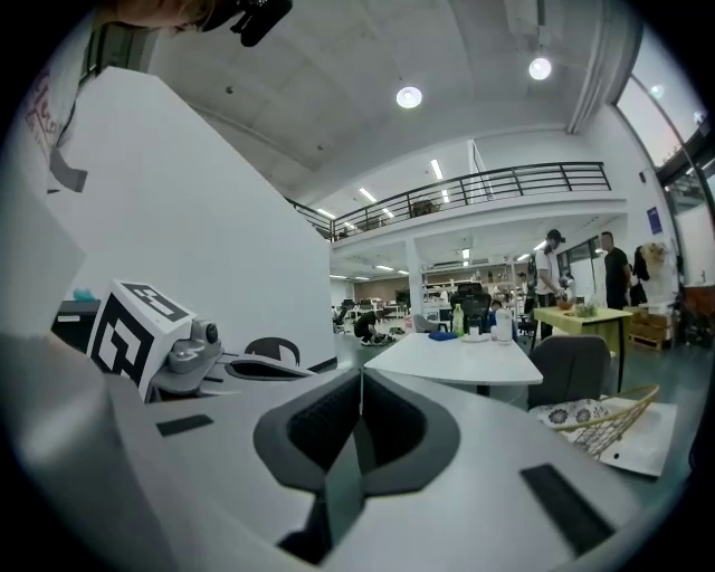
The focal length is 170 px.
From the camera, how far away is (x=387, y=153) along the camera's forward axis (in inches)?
159.29

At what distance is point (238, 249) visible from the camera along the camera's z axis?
149.8cm

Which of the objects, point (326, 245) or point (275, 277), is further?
point (326, 245)

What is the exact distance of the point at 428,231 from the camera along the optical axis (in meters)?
3.461

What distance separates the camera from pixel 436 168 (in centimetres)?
488.4

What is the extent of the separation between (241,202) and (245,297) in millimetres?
1051

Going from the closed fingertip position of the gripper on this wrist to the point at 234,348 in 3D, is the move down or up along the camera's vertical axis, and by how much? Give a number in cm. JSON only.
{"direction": "down", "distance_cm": 53.6}

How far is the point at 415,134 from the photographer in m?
3.447

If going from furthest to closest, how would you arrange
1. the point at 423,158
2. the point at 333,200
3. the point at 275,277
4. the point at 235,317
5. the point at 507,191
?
the point at 333,200 > the point at 423,158 > the point at 507,191 > the point at 275,277 > the point at 235,317

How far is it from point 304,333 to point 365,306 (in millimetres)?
5391

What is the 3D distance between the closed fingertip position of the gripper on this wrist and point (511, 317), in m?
0.985

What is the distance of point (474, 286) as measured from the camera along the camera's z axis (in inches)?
72.81

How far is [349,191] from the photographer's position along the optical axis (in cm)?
627.4

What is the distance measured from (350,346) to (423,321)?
1904 millimetres

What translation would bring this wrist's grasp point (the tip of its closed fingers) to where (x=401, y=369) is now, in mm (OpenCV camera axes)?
(173, 283, 533)

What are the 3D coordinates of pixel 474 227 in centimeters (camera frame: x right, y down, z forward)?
(231.5, -121.8, 296.8)

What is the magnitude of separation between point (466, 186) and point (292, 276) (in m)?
4.100

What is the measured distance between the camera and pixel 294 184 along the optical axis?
5.871m

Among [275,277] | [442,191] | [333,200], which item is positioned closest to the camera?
[275,277]

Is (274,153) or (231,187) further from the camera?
(274,153)

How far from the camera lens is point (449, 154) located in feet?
13.802

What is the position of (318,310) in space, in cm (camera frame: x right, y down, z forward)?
(-62.5, 34.6, 246.4)

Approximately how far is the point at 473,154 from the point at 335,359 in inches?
244.53

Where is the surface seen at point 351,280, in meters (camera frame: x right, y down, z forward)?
(-0.451, -0.282, 8.012)

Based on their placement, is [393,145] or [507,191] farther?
[393,145]

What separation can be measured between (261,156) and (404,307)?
7.994 m

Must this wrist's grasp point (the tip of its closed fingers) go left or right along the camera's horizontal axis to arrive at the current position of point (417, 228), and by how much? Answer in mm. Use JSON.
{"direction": "right", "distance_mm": 1280}
